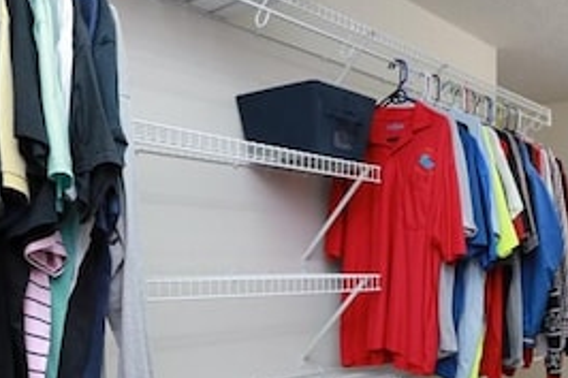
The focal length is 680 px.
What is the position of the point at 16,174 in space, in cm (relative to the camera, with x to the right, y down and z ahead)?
(-39, -1, 118)

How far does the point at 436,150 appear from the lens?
206cm

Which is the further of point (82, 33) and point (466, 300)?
point (466, 300)

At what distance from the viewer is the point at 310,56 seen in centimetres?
240

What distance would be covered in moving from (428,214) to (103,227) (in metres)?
1.05

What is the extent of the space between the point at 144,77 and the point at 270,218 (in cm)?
53

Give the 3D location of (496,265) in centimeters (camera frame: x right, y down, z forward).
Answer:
(70, 25, 219)

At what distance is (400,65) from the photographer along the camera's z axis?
2.28 m

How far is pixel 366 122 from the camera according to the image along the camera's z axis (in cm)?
210

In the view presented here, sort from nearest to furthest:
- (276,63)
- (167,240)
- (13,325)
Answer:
(13,325) → (167,240) → (276,63)

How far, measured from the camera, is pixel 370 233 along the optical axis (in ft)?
7.23

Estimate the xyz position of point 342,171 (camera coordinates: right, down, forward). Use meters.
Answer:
(0.18, -0.05, 2.07)

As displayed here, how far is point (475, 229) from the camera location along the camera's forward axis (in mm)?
2017

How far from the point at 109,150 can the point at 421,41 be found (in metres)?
1.87

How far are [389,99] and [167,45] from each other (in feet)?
2.31

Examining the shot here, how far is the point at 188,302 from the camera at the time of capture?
1.97m

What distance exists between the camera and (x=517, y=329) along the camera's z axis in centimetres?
220

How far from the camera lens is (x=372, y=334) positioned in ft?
7.00

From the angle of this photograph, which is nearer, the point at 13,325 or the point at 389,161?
the point at 13,325

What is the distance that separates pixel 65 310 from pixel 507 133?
1667 millimetres

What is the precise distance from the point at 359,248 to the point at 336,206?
170 millimetres

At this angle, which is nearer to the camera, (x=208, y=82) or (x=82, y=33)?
(x=82, y=33)

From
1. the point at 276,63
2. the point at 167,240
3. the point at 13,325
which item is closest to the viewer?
the point at 13,325
